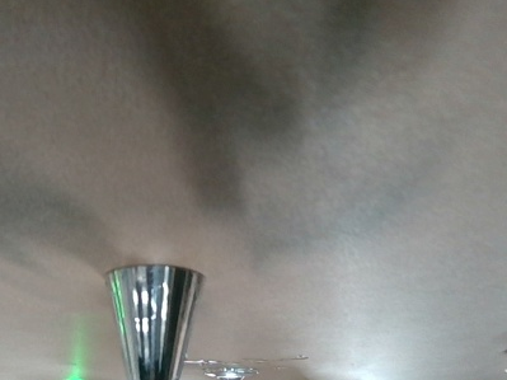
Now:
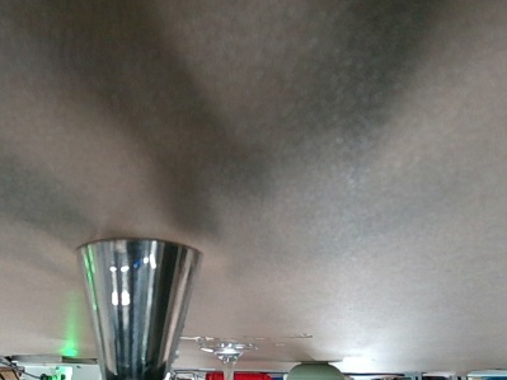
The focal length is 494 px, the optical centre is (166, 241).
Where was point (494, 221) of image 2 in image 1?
[423, 247]
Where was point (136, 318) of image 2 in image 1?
[153, 327]
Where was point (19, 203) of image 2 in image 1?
[70, 238]
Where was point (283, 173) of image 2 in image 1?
[261, 215]
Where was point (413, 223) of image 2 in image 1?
[363, 249]
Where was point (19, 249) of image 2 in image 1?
[59, 275]
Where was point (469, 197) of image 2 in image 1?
[396, 230]
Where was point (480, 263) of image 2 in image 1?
[428, 282]
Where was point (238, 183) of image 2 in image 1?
[230, 222]
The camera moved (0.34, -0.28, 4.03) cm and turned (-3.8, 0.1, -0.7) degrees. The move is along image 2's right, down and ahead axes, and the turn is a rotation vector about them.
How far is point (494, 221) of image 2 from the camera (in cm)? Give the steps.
In image 1: (423, 247)
Lens distortion: small
Without the rotation = (423, 247) rotated by (3.8, -0.1, 0.7) degrees = (422, 217)
Parallax in x = 422 - 494 = -72 px
Pixels from centre = 422 - 166 = 256 px
Depth = (focal length * move right - pixels from centre * move ahead) / parallax = (494 * 0.34 - 256 * 4.03) / (-72) = (167.96 - 1031.68) / (-72) = -863.72 / (-72) = 12.0 cm
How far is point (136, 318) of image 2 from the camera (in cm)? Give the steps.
In image 1: (153, 327)
Lens distortion: small
Without the rotation = (153, 327) rotated by (3.8, -0.1, 0.7) degrees = (151, 293)
Parallax in y = 293 - 318 = -25 px
Pixels from centre = 293 - 241 = 52 px
Depth = (focal length * move down - pixels from centre * move ahead) / parallax = (494 * (-0.28) - 52 * 4.03) / (-25) = (-138.32 - 209.56) / (-25) = -347.88 / (-25) = 13.9 cm
